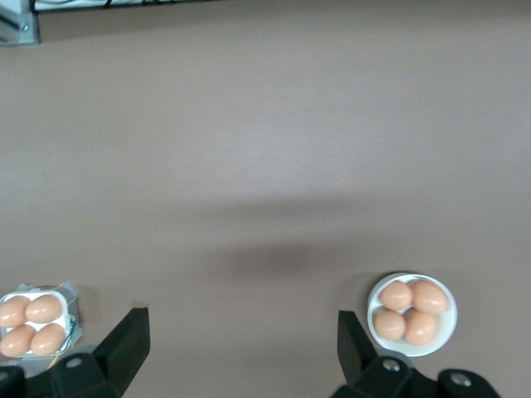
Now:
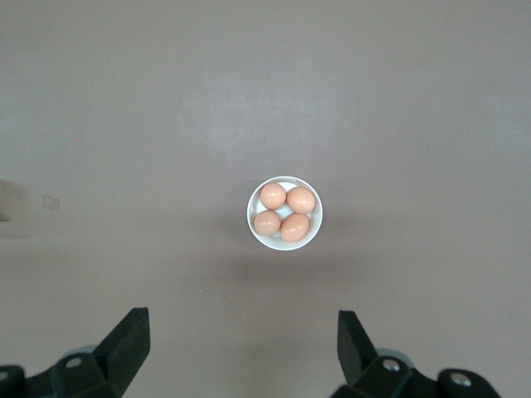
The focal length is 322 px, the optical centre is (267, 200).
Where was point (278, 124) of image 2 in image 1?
[390, 210]
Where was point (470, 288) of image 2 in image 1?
out of view
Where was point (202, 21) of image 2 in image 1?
[302, 103]
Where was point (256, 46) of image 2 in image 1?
[363, 126]
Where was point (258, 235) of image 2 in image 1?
[380, 339]
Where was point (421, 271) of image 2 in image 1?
out of view
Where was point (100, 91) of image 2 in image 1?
[191, 185]
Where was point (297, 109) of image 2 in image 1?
[411, 193]
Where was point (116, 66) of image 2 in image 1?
[208, 157]
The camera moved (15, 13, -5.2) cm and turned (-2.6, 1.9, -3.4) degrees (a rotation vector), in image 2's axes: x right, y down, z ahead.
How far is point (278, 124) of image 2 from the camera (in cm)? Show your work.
Same point in image 1: (390, 210)
Lens distortion: small
Corrected for the turn = (390, 210) rotated by (2.6, -1.9, 3.4) degrees = (377, 202)
Parallax in x = 377 − 278 = 99 px
Pixels from centre = 377 − 267 = 110 px
Depth = (focal length × move right − pixels from centre × move ahead) / parallax = (322 × 15 − 110 × (-5.2)) / 99 = (4830 − (-572)) / 99 = 5402 / 99 = 54.6 cm
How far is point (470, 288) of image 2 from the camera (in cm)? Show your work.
Same point in image 1: out of view, so can't triangulate
Estimated depth ≈ 57.0 cm
